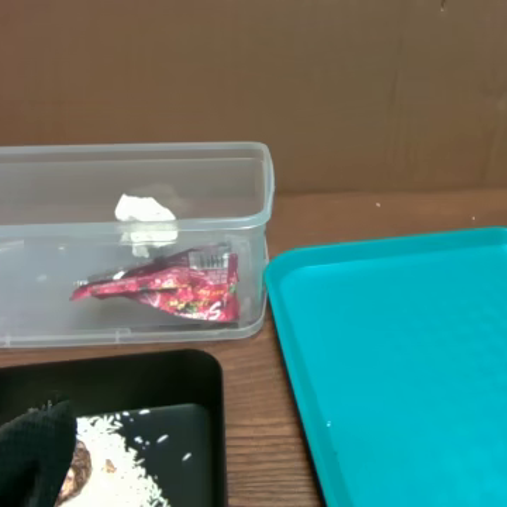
Operator: Do we move right or left to line up with the red wrapper near column 165, row 288? Reply in plain English.
Robot: To center on the red wrapper near column 165, row 288, the arm must translate left.
Operator: Along the direction of approach, how far does the red wrapper near column 165, row 288 lie ahead of the tips (mm)? Reply in plain English.
Robot: Along where the gripper points, the separation between its tips and the red wrapper near column 165, row 288 is 220mm.
